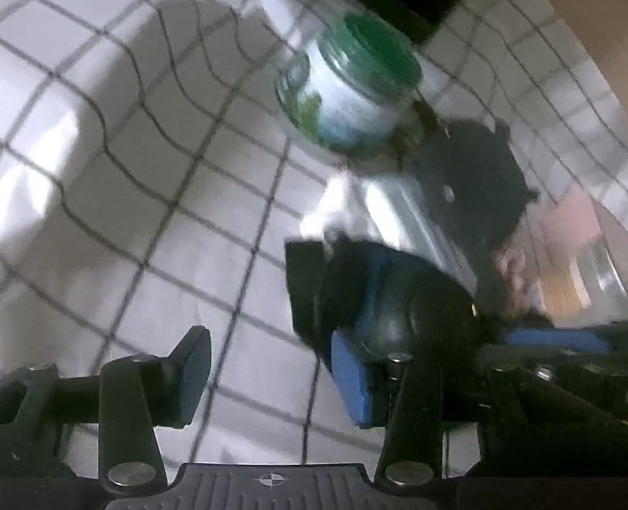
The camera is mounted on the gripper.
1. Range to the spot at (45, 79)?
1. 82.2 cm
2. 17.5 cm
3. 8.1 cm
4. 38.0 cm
2
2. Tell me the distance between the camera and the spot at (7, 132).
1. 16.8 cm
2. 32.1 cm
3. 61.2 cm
1
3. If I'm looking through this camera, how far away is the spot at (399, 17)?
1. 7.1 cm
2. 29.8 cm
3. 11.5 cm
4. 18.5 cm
2
